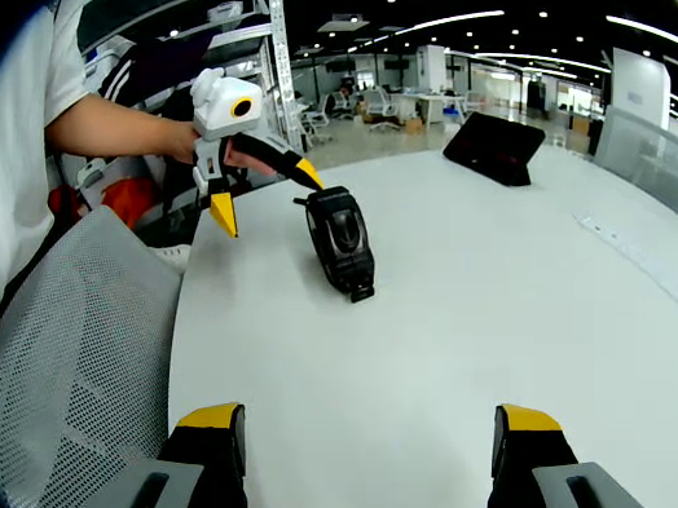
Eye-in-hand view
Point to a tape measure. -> <340, 241>
